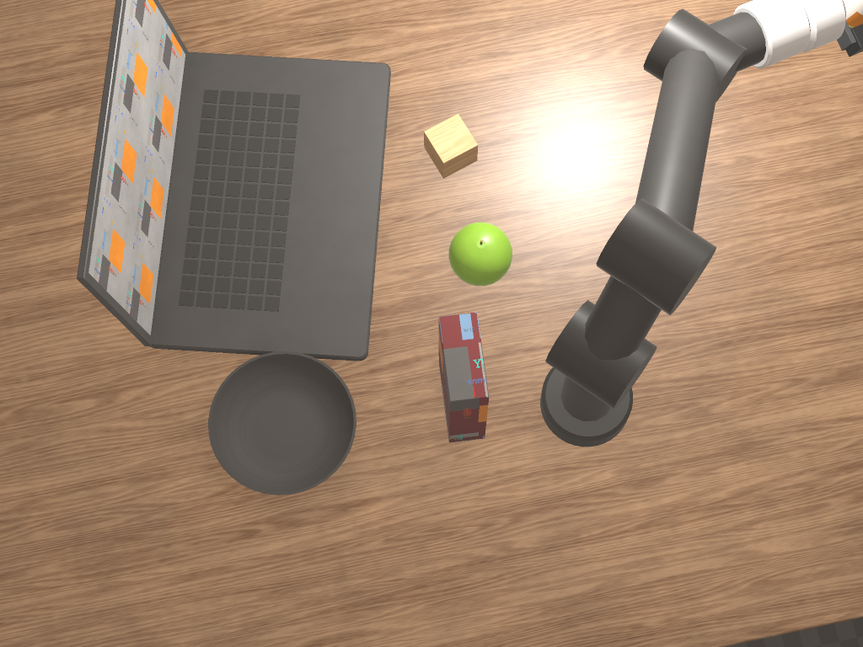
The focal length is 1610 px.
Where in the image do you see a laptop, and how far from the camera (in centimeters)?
[234, 195], 181.9 centimeters

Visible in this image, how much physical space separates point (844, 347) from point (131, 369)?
78.5 cm

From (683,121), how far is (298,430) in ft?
1.73

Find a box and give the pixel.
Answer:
[463,376]

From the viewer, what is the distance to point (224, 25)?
1899 millimetres

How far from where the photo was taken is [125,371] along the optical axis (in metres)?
1.77

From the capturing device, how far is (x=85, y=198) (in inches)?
72.16

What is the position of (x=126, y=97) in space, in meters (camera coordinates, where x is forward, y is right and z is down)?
(1.668, -0.316, -0.234)

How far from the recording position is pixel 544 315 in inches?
70.34

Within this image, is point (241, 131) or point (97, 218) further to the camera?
point (241, 131)

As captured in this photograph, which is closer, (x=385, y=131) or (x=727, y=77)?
(x=727, y=77)

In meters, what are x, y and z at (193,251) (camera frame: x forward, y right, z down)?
(1.799, -0.266, -0.080)

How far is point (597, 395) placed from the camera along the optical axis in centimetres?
156.1

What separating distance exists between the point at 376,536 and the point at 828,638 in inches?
26.63

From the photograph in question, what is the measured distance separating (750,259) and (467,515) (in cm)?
43.1

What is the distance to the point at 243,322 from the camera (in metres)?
1.77

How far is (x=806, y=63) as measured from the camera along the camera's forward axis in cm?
187.9

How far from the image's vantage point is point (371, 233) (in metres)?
1.80

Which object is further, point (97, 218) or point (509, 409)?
point (509, 409)
